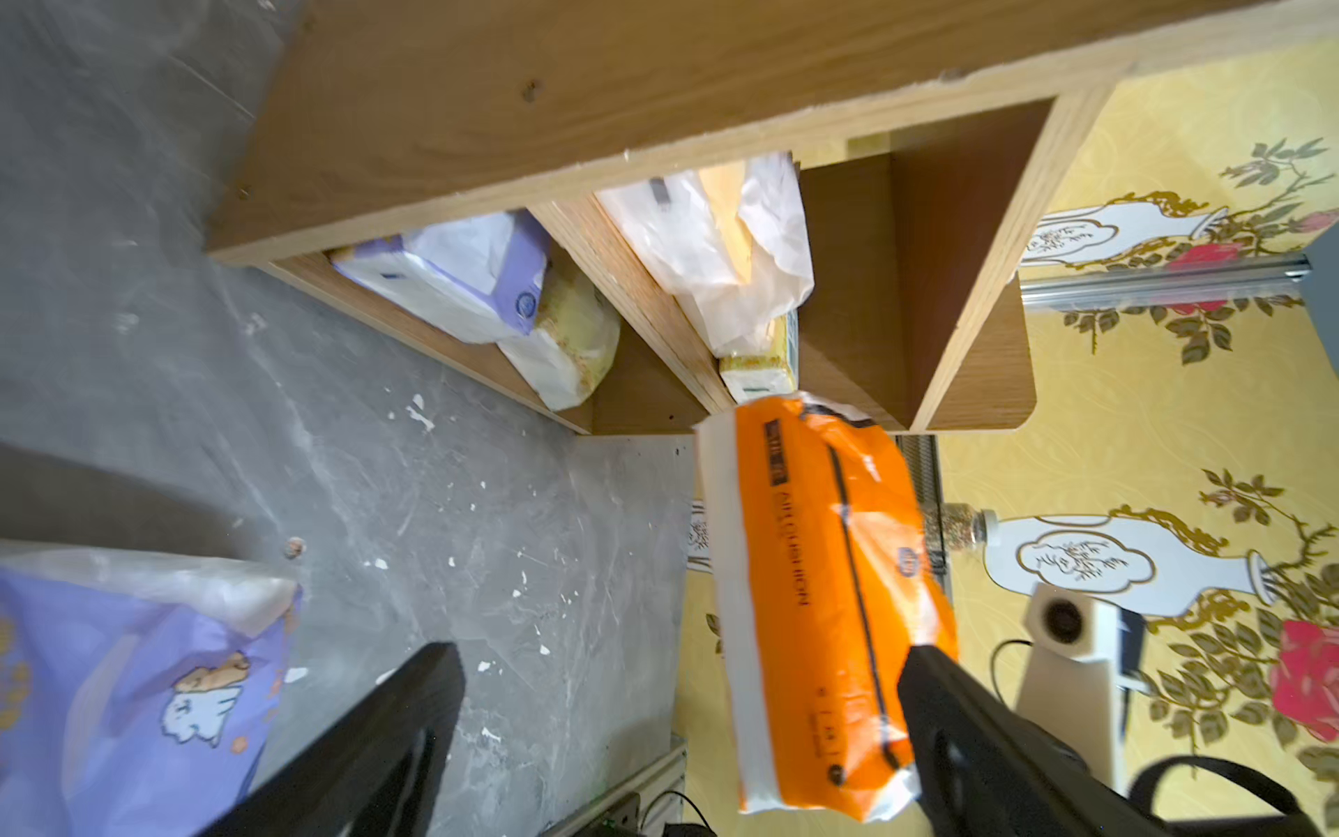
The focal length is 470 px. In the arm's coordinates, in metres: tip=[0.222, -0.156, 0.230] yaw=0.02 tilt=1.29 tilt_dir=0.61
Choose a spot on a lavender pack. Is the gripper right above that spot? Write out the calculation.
Lavender pack: pixel (465, 277)
Going straight down, the gripper lands at: (161, 589)
Offset right in the picture ≈ 0.093 m
Offset up in the picture ≈ 0.126 m
Picture right, in the arm's axes = (cos(yaw), sin(yaw)) = (cos(0.02), sin(0.02)) = (1.000, 0.020)
Picture up, in the arm's axes = (-sin(yaw), cos(yaw)) = (-0.020, 1.000)
Move = offset right · picture right + offset up · picture up = 0.093 · (1.000, 0.020) + 0.126 · (-0.020, 1.000) = (0.090, 0.128) m
Goal = tip + move = (0.222, -0.156) + (0.090, 0.128) = (0.312, -0.028) m
Length of the move = √(0.090² + 0.128²) = 0.156 m
Lined up (within 0.02 m)? 0.156 ≥ 0.02, so no
